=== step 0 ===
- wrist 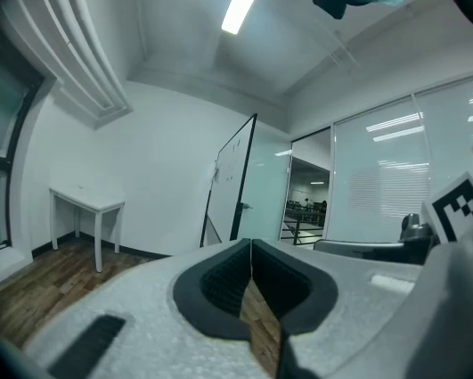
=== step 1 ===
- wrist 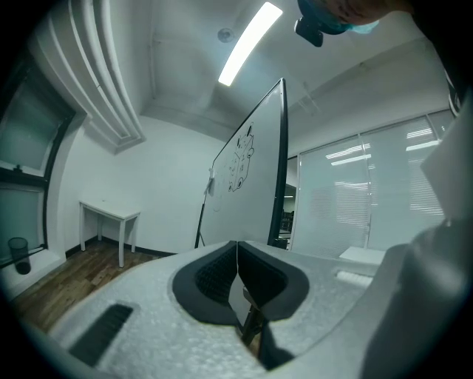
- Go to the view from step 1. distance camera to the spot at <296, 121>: 2.3 m.
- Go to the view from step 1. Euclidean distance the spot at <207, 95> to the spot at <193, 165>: 1.7 m.
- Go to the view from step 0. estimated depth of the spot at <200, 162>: 1.9 m.
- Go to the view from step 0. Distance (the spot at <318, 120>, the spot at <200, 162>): 2.1 m.
